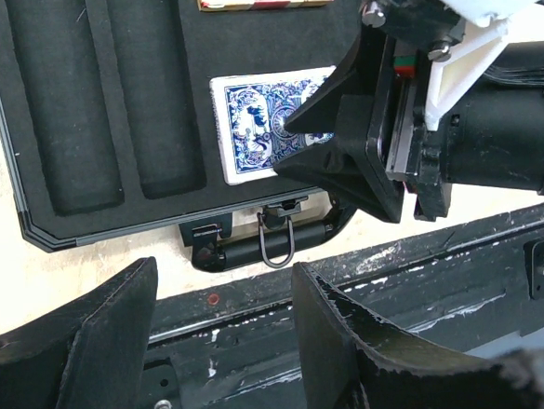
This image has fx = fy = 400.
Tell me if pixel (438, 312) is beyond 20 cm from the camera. yep
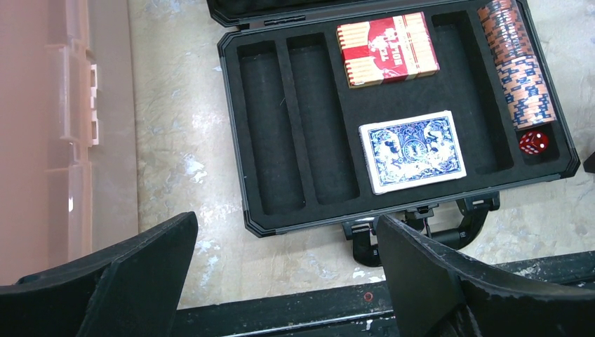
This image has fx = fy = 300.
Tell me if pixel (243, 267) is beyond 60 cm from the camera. nope
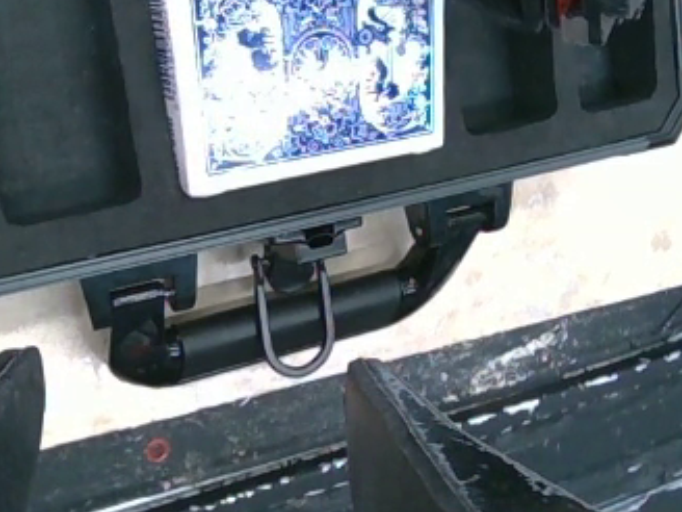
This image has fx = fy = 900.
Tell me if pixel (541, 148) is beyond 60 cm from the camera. nope
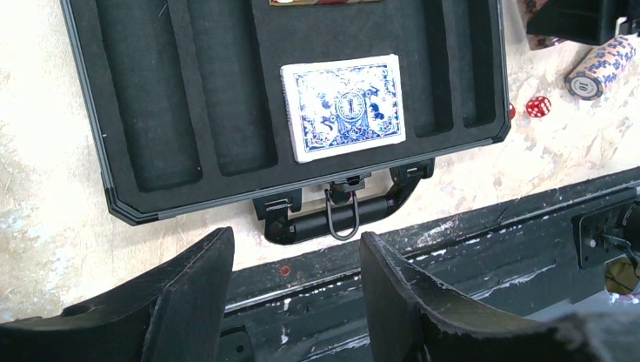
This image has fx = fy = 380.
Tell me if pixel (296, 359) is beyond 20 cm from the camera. yep
